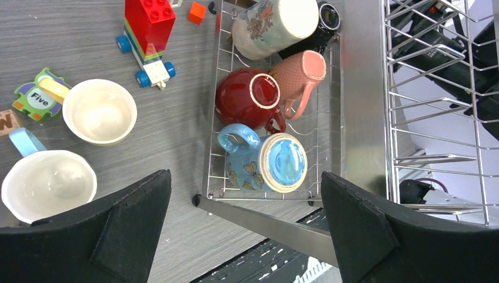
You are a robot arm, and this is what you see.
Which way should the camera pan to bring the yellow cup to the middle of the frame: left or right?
left
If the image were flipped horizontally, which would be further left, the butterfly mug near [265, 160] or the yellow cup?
the butterfly mug
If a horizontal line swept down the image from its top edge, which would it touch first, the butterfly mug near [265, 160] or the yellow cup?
the yellow cup
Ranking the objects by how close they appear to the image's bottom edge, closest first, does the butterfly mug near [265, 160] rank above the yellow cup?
yes
